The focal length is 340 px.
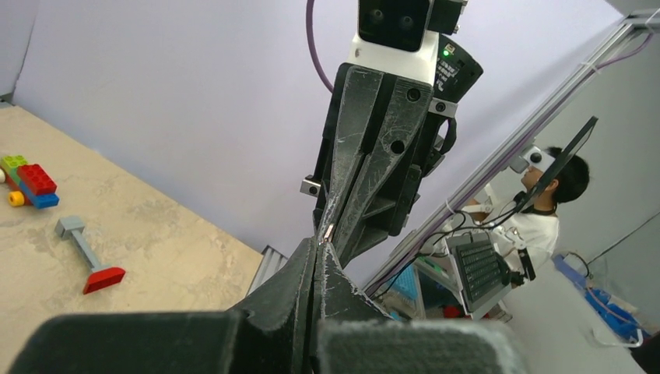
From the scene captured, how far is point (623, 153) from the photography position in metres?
2.370

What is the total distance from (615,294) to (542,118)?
263.5 cm

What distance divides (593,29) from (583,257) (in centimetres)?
276.0

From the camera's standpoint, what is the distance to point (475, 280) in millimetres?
787

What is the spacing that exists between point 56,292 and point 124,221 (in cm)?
20.9

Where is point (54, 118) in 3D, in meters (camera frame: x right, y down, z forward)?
(-0.719, -0.182, 0.847)

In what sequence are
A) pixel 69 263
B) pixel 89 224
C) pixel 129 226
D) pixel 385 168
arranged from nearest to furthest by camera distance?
pixel 385 168 → pixel 69 263 → pixel 89 224 → pixel 129 226

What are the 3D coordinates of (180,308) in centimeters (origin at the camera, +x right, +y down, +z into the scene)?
(-31.2, 23.9, 66.8)

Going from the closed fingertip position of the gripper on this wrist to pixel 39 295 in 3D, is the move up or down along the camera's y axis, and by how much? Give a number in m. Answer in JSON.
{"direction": "down", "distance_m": 0.147}

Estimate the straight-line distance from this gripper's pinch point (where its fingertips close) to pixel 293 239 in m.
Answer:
0.804

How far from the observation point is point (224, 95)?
0.784 m

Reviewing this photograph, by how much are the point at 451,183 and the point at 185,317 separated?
83.5cm

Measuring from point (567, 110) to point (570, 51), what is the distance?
1983mm

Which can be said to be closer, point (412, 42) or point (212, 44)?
point (412, 42)

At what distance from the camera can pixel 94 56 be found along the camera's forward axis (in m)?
0.774

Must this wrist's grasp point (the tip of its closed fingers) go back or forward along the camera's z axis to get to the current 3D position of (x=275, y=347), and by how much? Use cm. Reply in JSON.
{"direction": "back", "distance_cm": 10.3}

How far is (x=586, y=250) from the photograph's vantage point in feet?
8.948

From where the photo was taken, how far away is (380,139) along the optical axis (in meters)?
0.190

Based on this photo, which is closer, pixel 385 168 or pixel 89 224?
pixel 385 168

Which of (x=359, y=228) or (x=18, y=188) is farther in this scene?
(x=18, y=188)

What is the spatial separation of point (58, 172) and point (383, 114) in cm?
83.3

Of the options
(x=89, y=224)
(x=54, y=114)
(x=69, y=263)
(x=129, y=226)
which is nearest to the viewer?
(x=69, y=263)

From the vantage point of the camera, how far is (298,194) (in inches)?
34.50

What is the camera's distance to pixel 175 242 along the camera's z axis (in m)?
0.784

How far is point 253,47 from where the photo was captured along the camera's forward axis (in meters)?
0.734

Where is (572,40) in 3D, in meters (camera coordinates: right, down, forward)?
(0.475, -0.299, 0.661)

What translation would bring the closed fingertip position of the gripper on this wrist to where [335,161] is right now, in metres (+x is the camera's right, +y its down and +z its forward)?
(0.008, -0.040, 0.038)
